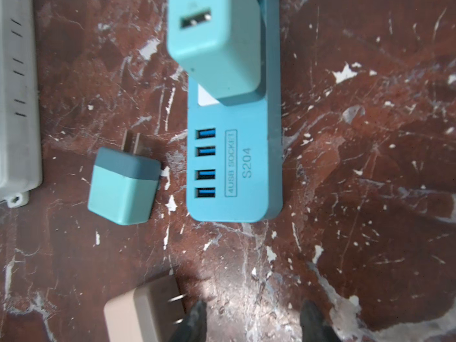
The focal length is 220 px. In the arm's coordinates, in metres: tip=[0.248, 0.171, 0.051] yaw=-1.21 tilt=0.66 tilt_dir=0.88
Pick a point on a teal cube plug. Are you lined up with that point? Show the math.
Teal cube plug: pixel (125, 174)
Where the gripper would land if it went straight down: (277, 279)
Offset right in the image ≈ -0.099 m
Offset up in the image ≈ 0.061 m
Image right, in the arm's axes = (cos(yaw), sin(yaw)) = (cos(-1.21), sin(-1.21)) = (0.353, -0.936)
Image up, in the arm's axes = (-sin(yaw), cos(yaw)) = (0.936, 0.353)
Move = offset right · image right + offset up · image up = -0.099 · (0.353, -0.936) + 0.061 · (0.936, 0.353) = (0.022, 0.114) m
Target = tip + move = (0.248, 0.171) + (0.022, 0.114) = (0.270, 0.285) m
Length of the move = √(0.022² + 0.114²) = 0.116 m
Lined up (within 0.02 m)? 0.116 ≥ 0.02, so no
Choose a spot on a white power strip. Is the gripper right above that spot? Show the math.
White power strip: pixel (2, 156)
Where the gripper would land if it went straight down: (277, 279)
Offset right in the image ≈ -0.247 m
Offset up in the image ≈ 0.081 m
Image right, in the arm's axes = (cos(yaw), sin(yaw)) = (cos(-1.21), sin(-1.21)) = (0.353, -0.936)
Image up, in the arm's axes = (-sin(yaw), cos(yaw)) = (0.936, 0.353)
Move = offset right · image right + offset up · image up = -0.247 · (0.353, -0.936) + 0.081 · (0.936, 0.353) = (-0.011, 0.260) m
Target = tip + move = (0.248, 0.171) + (-0.011, 0.260) = (0.237, 0.431) m
Length of the move = √((-0.011)² + 0.260²) = 0.260 m
Lined up (within 0.02 m)? 0.260 ≥ 0.02, so no
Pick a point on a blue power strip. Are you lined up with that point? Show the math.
Blue power strip: pixel (234, 135)
Where the gripper would land if it went straight down: (277, 279)
Offset right in the image ≈ -0.016 m
Offset up in the image ≈ 0.078 m
Image right, in the arm's axes = (cos(yaw), sin(yaw)) = (cos(-1.21), sin(-1.21)) = (0.353, -0.936)
Image up, in the arm's axes = (-sin(yaw), cos(yaw)) = (0.936, 0.353)
Move = offset right · image right + offset up · image up = -0.016 · (0.353, -0.936) + 0.078 · (0.936, 0.353) = (0.067, 0.043) m
Target = tip + move = (0.248, 0.171) + (0.067, 0.043) = (0.315, 0.214) m
Length of the move = √(0.067² + 0.043²) = 0.080 m
Lined up (within 0.02 m)? 0.080 ≥ 0.02, so no
